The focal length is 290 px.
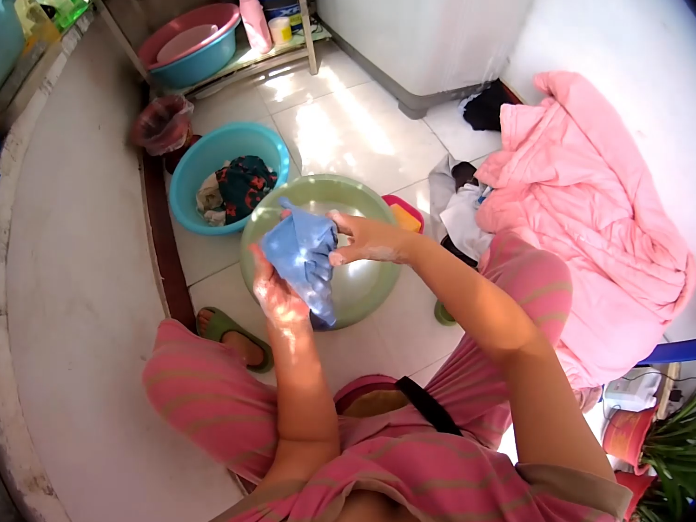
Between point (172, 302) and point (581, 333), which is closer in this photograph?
point (581, 333)

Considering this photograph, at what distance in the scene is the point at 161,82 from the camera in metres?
0.697

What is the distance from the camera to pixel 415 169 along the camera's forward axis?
87.6cm

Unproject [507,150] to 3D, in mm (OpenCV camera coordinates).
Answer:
(466, -313, 689)

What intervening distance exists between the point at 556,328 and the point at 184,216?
0.890 metres

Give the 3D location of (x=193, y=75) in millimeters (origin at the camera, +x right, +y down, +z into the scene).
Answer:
(-550, -682, 770)

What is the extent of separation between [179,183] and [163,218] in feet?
0.525

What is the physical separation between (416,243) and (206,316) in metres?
0.630

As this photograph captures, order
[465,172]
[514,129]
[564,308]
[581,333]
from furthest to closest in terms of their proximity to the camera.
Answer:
[465,172], [514,129], [581,333], [564,308]

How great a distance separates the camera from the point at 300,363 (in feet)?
1.204

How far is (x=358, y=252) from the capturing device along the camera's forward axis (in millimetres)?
360

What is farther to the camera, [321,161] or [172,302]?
[321,161]

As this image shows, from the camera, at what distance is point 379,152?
895 mm

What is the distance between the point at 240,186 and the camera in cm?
74.7

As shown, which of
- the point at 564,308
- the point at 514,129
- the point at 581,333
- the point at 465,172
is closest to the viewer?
the point at 564,308

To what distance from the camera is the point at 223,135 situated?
2.505 feet

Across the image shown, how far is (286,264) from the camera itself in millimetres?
341

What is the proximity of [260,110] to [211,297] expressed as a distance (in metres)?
0.736

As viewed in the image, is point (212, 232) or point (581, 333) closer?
point (581, 333)

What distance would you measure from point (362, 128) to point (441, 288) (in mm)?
752

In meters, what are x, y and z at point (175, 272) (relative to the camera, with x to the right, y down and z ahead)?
(-0.519, 0.037, 0.754)

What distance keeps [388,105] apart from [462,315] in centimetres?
88.9

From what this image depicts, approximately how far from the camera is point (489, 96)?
88.9cm
